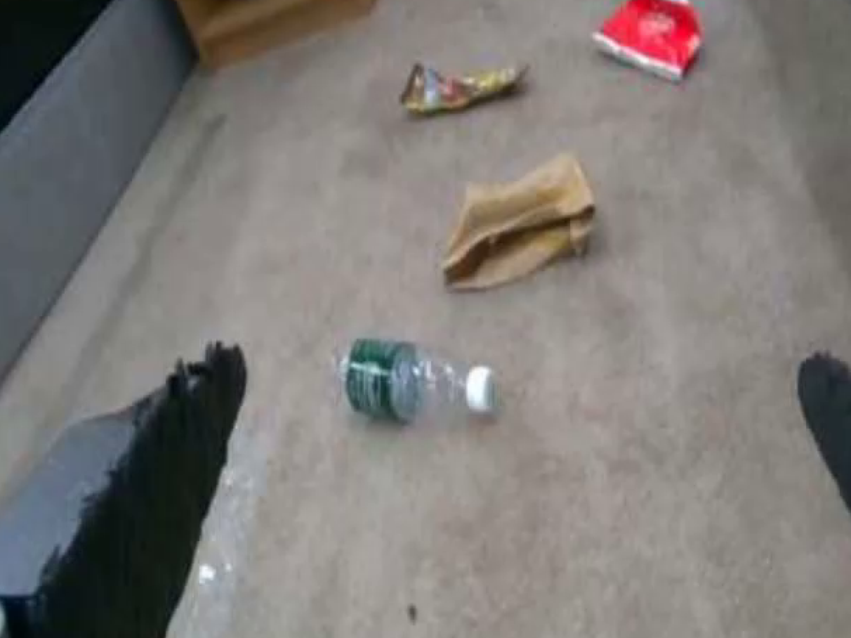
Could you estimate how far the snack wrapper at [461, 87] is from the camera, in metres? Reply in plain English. In camera coordinates, the snack wrapper at [461, 87] has a depth of 1.076 m.
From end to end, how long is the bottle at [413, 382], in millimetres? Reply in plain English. The estimate for the length of the bottle at [413, 382] is 161 mm.
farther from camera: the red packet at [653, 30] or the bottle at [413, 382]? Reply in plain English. In this photo, of the red packet at [653, 30] and the bottle at [413, 382], the more distant one is the red packet.
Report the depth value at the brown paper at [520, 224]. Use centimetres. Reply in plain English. The camera is separated from the brown paper at [520, 224] by 75.3 cm.
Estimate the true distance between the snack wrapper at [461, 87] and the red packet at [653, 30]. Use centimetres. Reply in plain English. distance from the snack wrapper at [461, 87] to the red packet at [653, 30] is roughly 29.9 cm
